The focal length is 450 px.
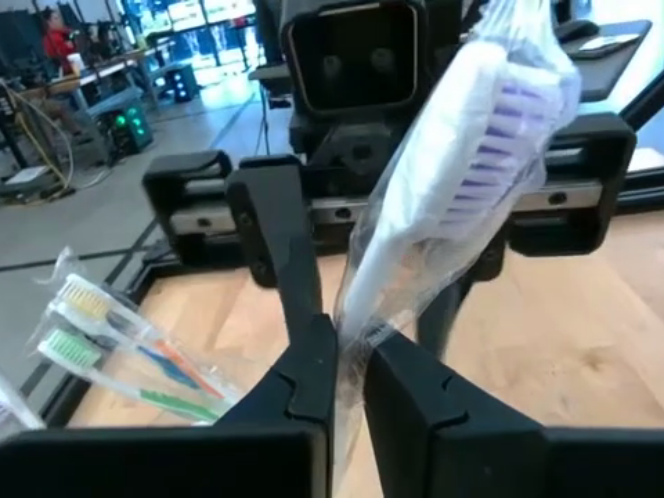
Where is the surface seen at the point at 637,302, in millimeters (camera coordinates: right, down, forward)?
(271, 48, 413)

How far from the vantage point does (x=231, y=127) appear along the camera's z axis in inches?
174.60

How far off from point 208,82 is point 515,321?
5.515 meters

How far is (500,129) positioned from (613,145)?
0.331ft

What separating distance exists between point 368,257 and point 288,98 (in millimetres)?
1146

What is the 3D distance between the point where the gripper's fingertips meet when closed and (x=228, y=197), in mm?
79

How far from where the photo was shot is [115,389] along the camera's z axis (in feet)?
0.835

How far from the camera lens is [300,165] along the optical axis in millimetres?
173

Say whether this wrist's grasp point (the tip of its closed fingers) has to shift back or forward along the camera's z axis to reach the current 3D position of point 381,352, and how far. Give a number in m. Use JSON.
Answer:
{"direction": "back", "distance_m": 0.025}

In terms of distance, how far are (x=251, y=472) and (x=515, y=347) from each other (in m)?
0.394

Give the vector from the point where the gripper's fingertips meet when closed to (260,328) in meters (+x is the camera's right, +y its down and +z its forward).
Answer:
(-0.079, 0.064, 0.359)

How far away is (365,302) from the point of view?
0.092 meters

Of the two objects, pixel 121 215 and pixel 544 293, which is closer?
pixel 544 293

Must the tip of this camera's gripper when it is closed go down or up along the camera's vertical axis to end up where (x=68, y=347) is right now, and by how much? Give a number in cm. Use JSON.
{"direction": "down", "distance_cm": 3.5}

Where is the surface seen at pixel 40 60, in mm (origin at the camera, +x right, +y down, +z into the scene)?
(-2650, -1720, 3899)

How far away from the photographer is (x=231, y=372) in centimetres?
41.8

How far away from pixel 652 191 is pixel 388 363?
59.0 cm

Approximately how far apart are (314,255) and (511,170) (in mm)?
77

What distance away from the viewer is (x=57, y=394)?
405mm

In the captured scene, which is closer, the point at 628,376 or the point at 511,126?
the point at 511,126

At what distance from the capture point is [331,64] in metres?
0.164

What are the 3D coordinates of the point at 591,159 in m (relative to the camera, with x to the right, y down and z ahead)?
(0.092, -0.032, 0.165)

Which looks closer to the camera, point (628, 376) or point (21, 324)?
point (628, 376)

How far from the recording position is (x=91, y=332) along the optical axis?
0.248 meters

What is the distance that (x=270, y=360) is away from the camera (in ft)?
1.394

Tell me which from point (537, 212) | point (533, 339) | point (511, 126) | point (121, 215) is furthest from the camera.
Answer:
point (121, 215)

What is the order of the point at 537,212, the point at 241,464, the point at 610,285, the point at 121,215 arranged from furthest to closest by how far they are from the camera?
1. the point at 121,215
2. the point at 610,285
3. the point at 537,212
4. the point at 241,464
